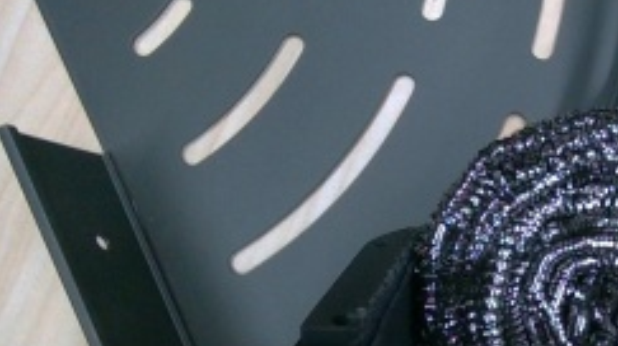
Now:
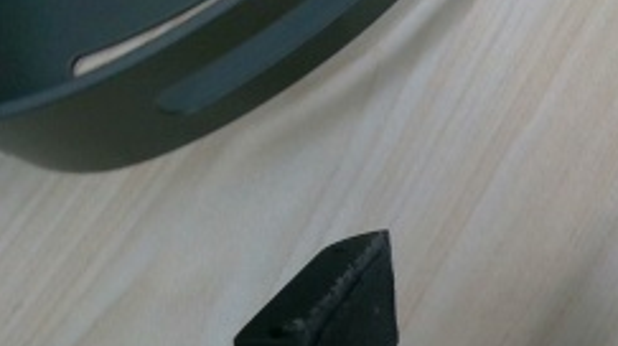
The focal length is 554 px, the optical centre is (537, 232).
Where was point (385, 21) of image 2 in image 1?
hidden
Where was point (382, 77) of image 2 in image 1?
hidden
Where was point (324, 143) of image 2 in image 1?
out of view
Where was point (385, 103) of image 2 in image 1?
out of view
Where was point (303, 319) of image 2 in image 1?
on the gripper
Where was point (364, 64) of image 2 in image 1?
hidden
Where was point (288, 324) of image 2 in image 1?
on the gripper
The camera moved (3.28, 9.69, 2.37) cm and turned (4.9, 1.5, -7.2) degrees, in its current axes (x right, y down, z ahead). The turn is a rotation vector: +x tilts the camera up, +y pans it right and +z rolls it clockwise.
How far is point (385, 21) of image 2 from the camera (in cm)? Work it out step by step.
Same point in image 1: hidden, so can't triangulate
Depth by eye ≈ 16.1 cm
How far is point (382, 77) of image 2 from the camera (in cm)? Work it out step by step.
Same point in image 1: hidden, so can't triangulate
Depth by eye ≈ 15.8 cm
